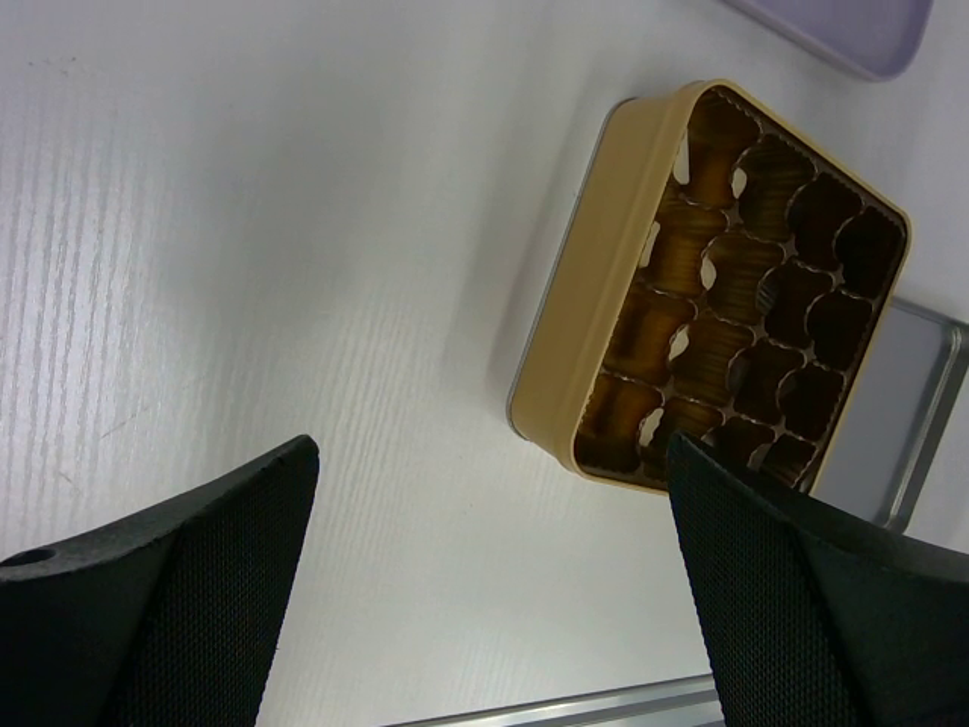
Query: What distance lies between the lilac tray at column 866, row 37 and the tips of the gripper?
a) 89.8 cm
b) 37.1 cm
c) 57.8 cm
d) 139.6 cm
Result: b)
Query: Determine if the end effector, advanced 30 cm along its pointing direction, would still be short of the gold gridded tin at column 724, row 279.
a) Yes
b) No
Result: b)
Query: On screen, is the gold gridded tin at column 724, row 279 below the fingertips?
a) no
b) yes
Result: a)
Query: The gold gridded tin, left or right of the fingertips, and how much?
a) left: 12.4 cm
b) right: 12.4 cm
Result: b)
